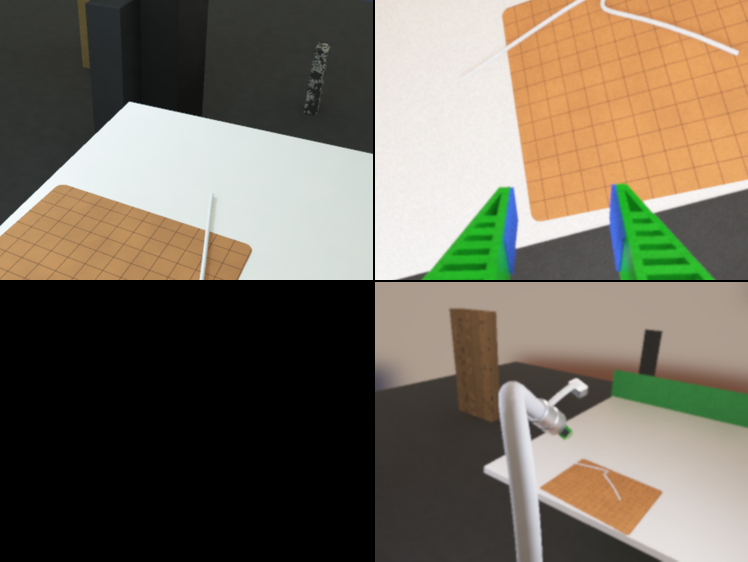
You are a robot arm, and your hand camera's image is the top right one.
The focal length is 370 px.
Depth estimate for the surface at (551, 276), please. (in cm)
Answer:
131.4 centimetres
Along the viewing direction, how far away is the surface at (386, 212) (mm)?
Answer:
462 millimetres
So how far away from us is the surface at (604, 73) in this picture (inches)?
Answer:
16.2 inches
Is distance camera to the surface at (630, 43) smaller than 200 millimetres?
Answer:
no
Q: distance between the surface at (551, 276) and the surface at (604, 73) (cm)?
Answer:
106.2 centimetres
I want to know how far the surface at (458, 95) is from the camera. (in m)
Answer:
0.466 metres
